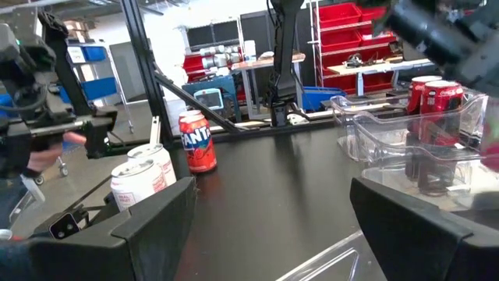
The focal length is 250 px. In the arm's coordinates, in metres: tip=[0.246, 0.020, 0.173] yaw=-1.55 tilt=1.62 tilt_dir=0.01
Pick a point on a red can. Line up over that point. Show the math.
Red can: pixel (195, 125)
Where the gripper would land: below the image
Error right in the image ≈ -0.139 m
Error up in the image ≈ 0.424 m
Image right, in the arm's axes = (cos(yaw), sin(yaw)) = (cos(-1.55), sin(-1.55)) = (0.021, -1.000)
Image up, in the arm's axes = (-sin(yaw), cos(yaw)) = (1.000, 0.021)
Move = error right × image right + error up × image up = -0.139 × (0.021, -1.000) + 0.424 × (1.000, 0.021) = (0.421, 0.148) m
New position = tip + move = (0.246, 0.020) + (0.421, 0.148) = (0.667, 0.168) m
Distance to move = √(0.421² + 0.148²) = 0.446 m
Lined up to begin with (within 0.02 m)? 0.446 ≥ 0.02, so no
